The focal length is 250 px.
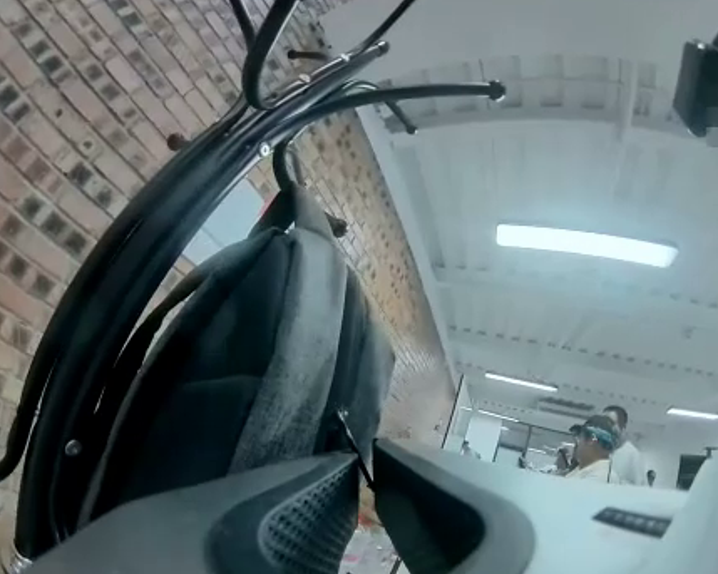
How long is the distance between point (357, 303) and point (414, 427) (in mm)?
3233

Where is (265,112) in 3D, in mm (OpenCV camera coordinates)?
(-82, -157, 201)

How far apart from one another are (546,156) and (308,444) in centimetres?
200.1

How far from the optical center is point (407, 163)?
1.796 metres

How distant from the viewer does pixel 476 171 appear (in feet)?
5.585

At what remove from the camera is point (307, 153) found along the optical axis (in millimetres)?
1003

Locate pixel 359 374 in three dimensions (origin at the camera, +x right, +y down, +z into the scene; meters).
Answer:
(0.000, 0.042, 0.118)

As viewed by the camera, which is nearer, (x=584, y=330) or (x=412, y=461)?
(x=412, y=461)

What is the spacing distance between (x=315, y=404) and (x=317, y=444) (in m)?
0.023

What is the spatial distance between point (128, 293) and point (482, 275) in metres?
2.843

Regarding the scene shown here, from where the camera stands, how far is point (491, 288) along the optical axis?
2634 millimetres

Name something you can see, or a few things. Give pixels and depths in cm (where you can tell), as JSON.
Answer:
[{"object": "bag", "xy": [258, 384], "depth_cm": 8.7}, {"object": "person", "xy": [596, 437]}]

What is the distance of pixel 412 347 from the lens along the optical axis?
90.96 inches

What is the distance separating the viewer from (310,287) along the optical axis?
4.39 inches

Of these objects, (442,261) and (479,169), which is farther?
(442,261)

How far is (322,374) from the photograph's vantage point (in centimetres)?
10.4

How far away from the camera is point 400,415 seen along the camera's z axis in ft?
7.596
